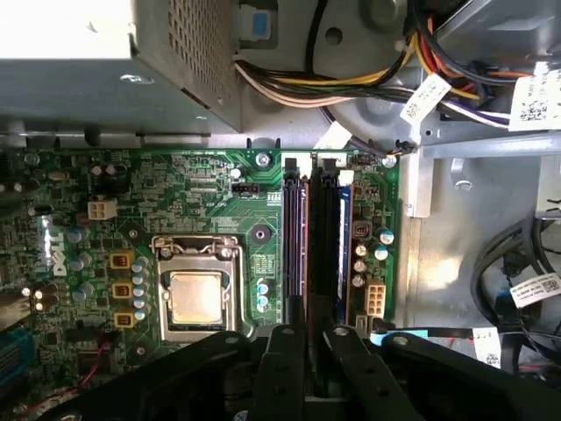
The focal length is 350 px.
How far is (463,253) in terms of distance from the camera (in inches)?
8.87

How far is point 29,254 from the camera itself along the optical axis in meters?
0.208

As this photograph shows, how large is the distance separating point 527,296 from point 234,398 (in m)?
0.170

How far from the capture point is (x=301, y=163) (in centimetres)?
18.6

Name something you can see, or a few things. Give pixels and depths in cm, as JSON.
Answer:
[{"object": "motherboard", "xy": [176, 202], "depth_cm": 20.2}]

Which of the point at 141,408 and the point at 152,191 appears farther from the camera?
the point at 152,191

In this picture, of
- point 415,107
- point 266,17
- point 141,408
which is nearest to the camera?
point 141,408

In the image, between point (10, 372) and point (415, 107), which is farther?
point (10, 372)

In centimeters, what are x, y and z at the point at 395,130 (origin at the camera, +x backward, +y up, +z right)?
(-20.6, 5.0, 6.8)

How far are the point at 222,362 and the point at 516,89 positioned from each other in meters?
0.120

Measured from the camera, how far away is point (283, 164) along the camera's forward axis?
200 millimetres

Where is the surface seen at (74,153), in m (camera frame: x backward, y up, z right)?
(-0.198, 0.035, -0.119)

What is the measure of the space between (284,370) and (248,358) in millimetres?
22

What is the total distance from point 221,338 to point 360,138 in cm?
14.5

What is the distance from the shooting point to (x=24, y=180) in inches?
7.87

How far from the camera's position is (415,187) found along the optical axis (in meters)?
0.208

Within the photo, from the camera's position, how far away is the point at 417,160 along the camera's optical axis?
0.204 meters

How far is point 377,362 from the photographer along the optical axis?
95mm
